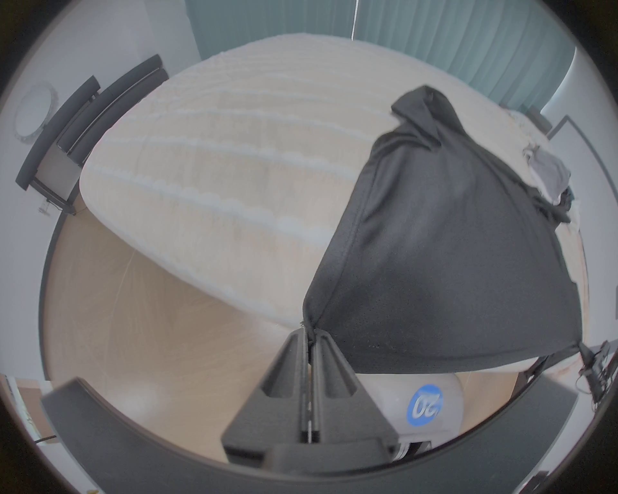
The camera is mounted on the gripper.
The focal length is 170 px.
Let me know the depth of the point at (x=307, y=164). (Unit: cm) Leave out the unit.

16.1

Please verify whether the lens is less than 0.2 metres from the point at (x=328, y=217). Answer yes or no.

yes

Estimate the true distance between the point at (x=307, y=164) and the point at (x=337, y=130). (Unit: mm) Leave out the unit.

73

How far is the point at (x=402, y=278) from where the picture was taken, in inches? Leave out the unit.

5.0

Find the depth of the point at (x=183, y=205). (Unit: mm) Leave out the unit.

145

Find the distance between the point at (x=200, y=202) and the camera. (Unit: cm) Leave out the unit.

14.6

